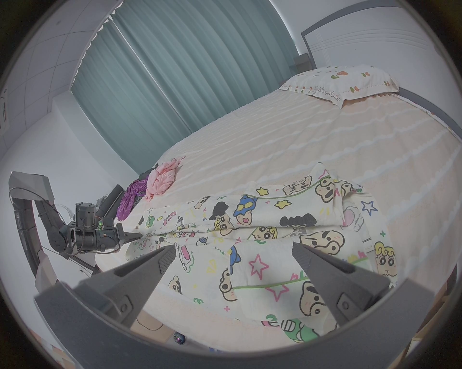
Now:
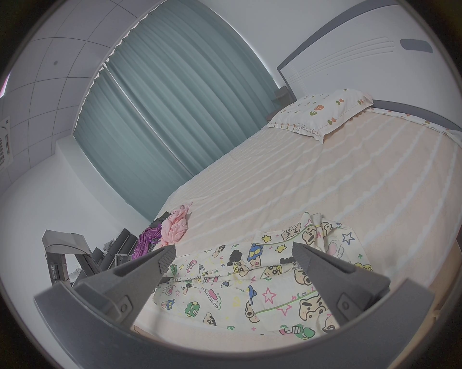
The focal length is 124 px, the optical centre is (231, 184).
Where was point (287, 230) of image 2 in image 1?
[291, 184]
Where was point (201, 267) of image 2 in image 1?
[180, 219]
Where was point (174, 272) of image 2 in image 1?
[149, 223]
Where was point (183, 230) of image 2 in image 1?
[170, 181]
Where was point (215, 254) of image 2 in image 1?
[198, 205]
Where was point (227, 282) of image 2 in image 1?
[205, 239]
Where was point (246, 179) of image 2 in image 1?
[247, 133]
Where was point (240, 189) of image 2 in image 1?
[239, 142]
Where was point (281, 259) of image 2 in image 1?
[283, 218]
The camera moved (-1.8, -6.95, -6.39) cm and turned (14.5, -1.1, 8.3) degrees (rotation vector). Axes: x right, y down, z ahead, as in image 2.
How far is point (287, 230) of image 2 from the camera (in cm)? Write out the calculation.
Same point in image 1: (291, 184)
Lens distortion: too large to triangulate
Depth ≈ 26.4 cm
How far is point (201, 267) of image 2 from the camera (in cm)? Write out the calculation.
Same point in image 1: (180, 219)
Lens distortion: too large to triangulate
Depth ≈ 34.0 cm
